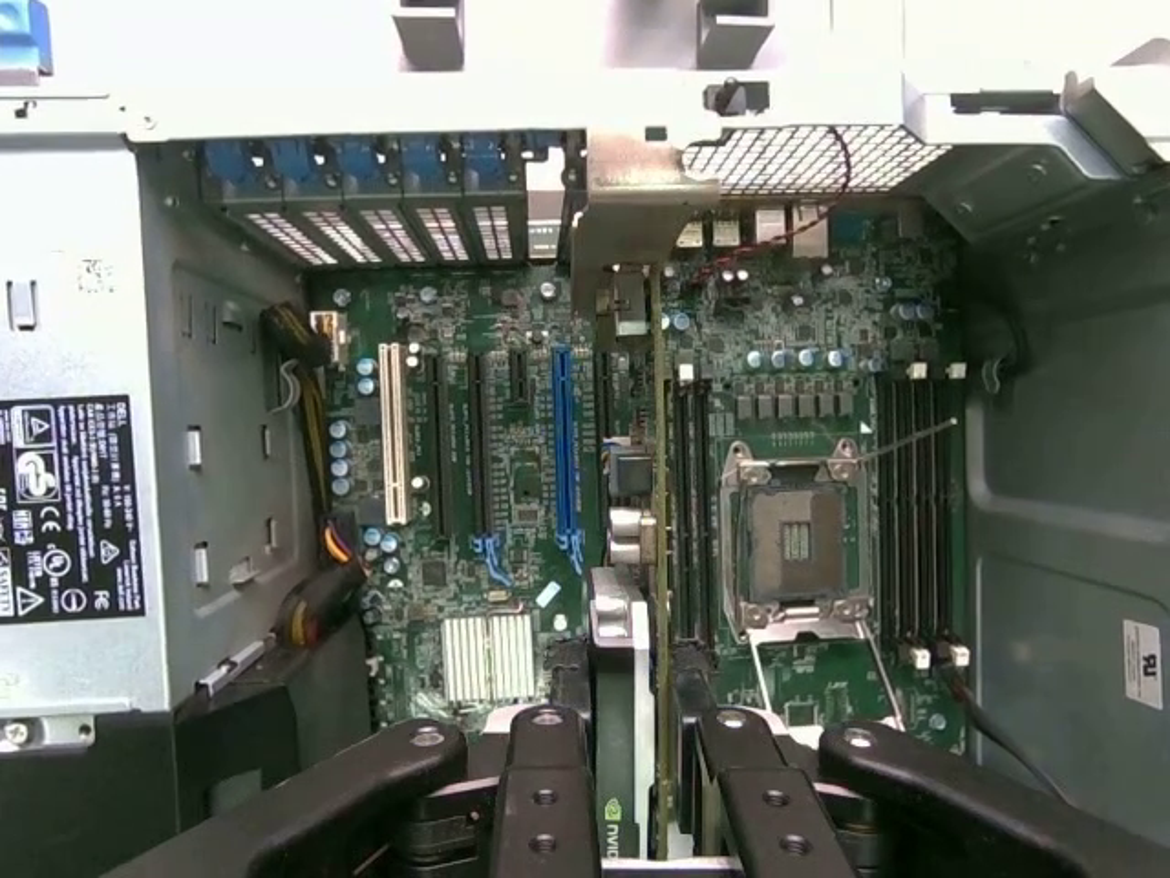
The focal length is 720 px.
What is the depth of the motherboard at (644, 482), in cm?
36.3
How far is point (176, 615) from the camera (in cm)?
21.6
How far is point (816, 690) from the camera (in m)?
0.370
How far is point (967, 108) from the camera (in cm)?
23.4
